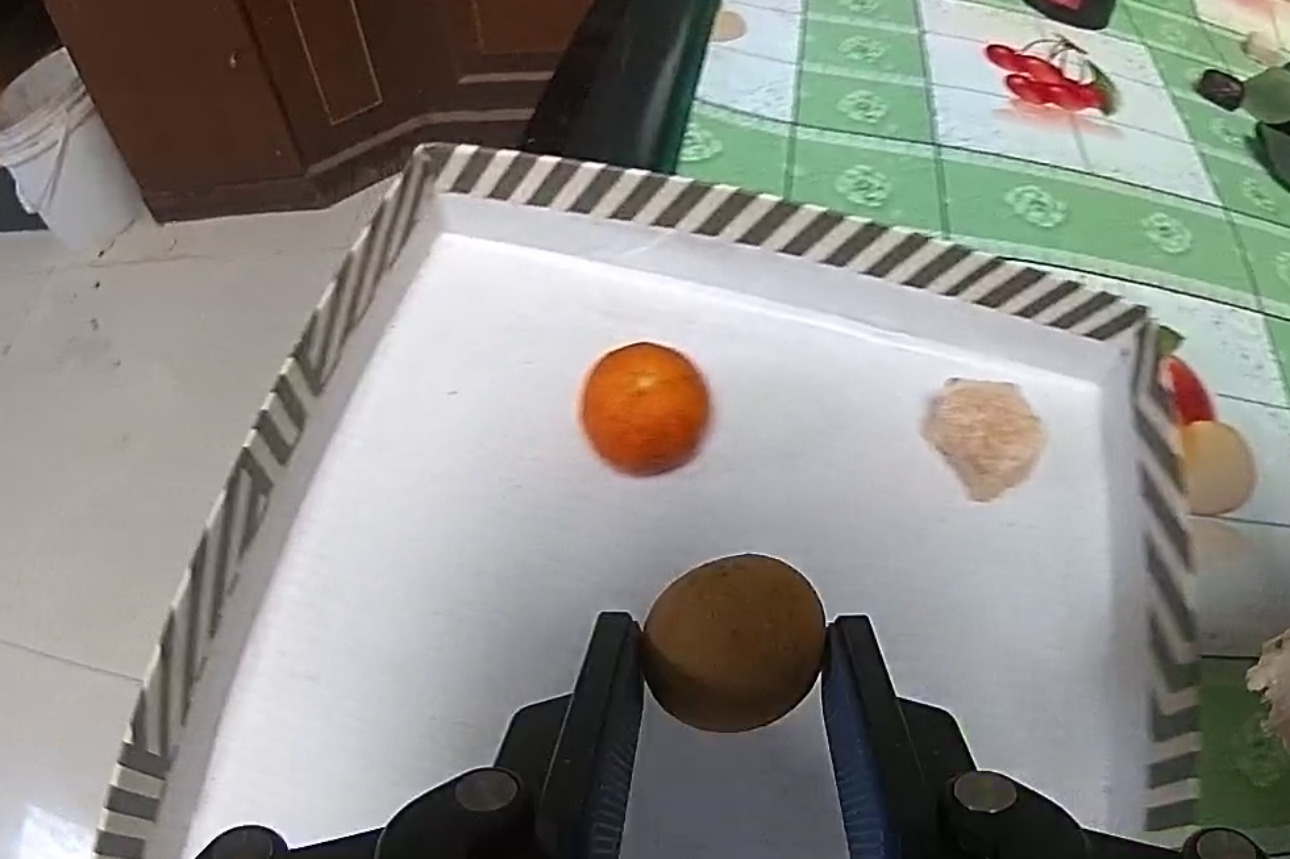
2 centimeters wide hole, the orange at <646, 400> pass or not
no

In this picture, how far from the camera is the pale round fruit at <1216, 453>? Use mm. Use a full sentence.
Measured from the camera, the pale round fruit at <1216, 453> is 238 millimeters away.

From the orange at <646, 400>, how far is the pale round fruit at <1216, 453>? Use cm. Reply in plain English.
Straight-line distance, the orange at <646, 400> to the pale round fruit at <1216, 453>: 18.9 centimeters.

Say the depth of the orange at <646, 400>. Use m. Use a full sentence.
From the lens, the orange at <646, 400> is about 0.193 meters away.

